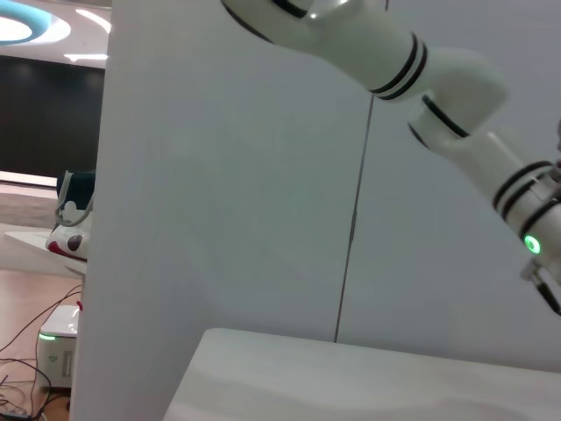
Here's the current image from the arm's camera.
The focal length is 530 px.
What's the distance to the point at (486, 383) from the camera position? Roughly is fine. 72 centimetres
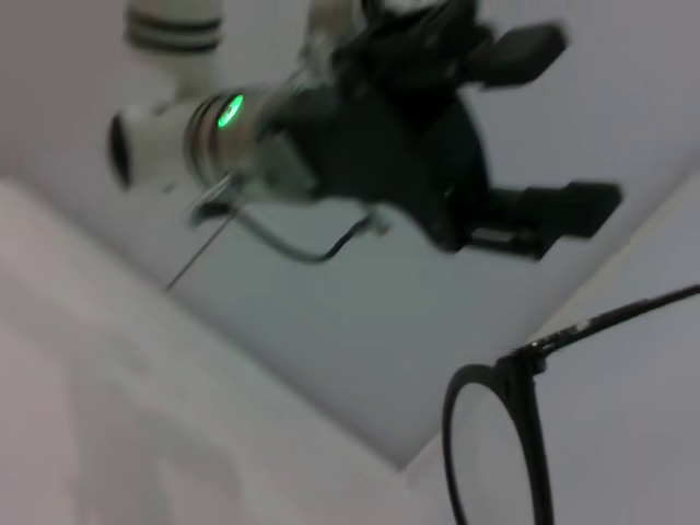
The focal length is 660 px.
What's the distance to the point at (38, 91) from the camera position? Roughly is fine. 67 centimetres
